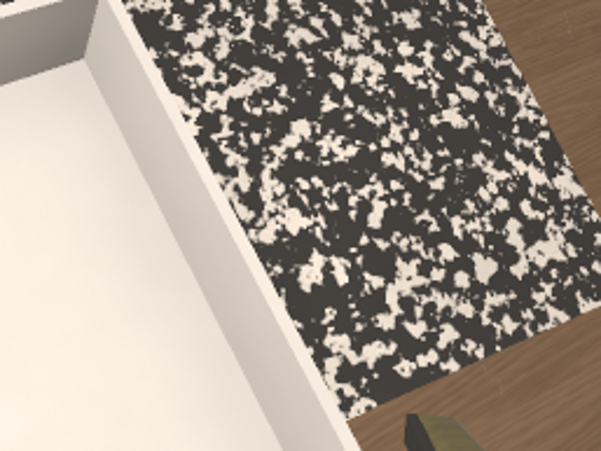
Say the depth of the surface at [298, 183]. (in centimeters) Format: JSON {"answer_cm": 30.1}
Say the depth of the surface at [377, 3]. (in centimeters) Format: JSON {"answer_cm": 34.8}
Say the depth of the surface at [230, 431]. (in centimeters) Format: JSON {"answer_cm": 25.8}
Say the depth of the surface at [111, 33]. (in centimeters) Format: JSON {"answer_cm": 23.9}
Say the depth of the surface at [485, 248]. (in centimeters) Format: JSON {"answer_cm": 33.0}
